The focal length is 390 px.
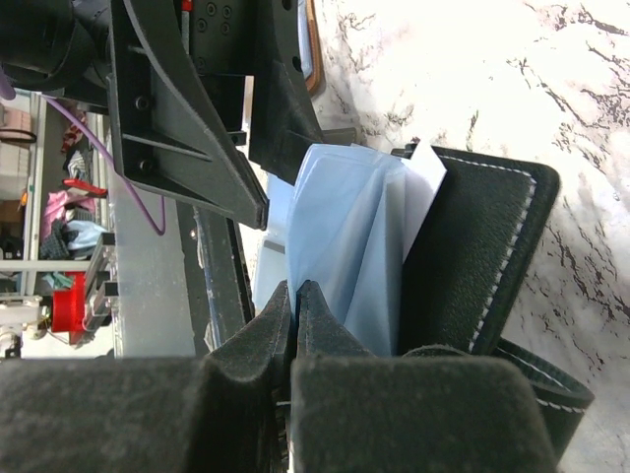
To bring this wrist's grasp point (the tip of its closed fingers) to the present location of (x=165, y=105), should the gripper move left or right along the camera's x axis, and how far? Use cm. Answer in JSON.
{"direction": "left", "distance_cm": 6.4}

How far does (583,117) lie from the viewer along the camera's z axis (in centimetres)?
15.1

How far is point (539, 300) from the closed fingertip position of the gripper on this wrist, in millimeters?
100

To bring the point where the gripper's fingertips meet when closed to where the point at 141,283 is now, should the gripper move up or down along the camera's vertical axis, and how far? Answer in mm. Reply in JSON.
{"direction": "down", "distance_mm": 56}

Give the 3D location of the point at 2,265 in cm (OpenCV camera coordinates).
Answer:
(-147.6, 12.2, 178.1)

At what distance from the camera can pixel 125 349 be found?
731 mm

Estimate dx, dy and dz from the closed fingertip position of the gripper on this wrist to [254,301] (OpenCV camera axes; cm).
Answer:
(-4.8, 3.3, 17.9)

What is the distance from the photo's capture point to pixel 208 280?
16.97 inches

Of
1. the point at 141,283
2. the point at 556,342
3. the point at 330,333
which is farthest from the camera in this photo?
the point at 141,283

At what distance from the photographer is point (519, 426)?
3.0 centimetres

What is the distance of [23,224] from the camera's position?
205.6 centimetres

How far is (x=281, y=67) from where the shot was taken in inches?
8.19

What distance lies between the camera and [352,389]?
3.2 centimetres

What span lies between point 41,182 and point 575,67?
246.9 centimetres

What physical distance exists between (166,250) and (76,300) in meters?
0.632

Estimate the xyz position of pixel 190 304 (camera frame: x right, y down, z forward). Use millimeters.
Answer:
(-157, 79, 472)

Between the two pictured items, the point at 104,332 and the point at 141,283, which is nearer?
the point at 141,283

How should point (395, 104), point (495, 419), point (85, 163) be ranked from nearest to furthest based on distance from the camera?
point (495, 419) < point (395, 104) < point (85, 163)

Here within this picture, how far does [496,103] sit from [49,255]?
222.6 centimetres

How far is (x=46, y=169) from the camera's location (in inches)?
83.91

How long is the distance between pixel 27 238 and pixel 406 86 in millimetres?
2214

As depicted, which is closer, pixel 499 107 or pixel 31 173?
pixel 499 107

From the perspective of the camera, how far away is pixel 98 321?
3.083 ft

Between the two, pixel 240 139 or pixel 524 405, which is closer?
pixel 524 405

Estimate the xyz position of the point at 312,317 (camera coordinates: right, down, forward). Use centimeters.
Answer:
(-0.2, 2.1, 10.4)

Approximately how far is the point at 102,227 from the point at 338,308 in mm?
2239

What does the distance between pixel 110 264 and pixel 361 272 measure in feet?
2.872
